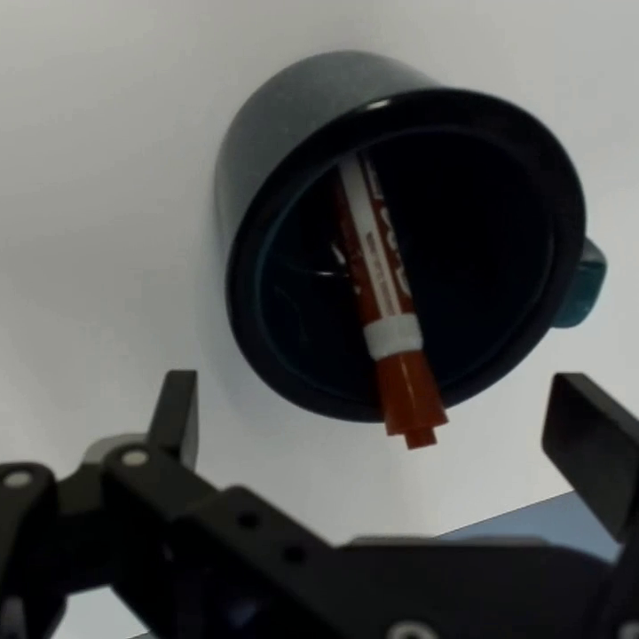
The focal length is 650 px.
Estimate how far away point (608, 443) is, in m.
0.13
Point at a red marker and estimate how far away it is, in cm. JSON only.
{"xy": [384, 266], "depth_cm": 20.0}
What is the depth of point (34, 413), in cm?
30.2
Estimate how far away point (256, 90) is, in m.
0.24
